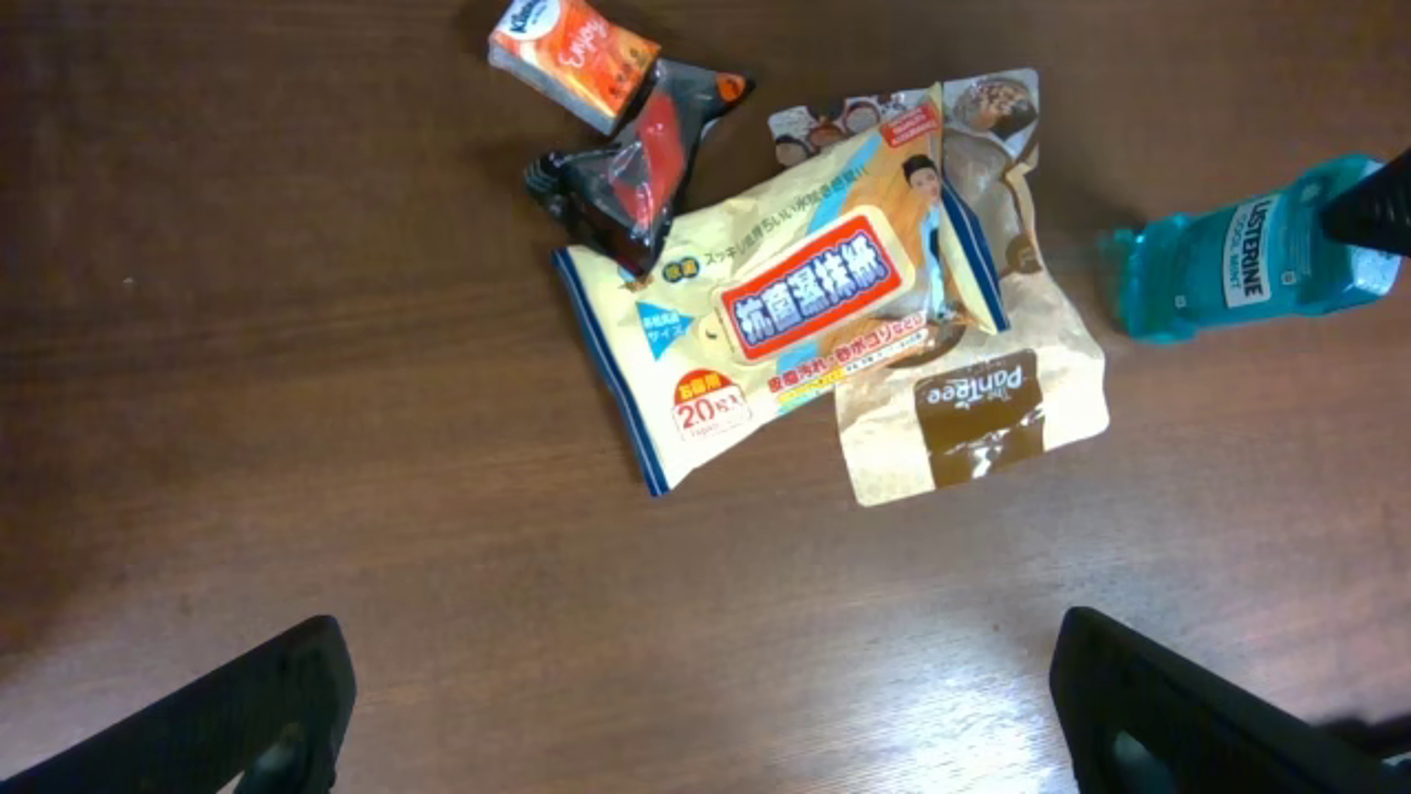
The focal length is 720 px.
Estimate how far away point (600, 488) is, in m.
0.38
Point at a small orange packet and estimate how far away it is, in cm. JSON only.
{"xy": [561, 47], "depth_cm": 35.7}
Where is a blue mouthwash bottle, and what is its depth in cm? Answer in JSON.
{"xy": [1246, 263], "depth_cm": 37.1}
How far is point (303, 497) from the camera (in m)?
0.35
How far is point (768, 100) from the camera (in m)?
0.41
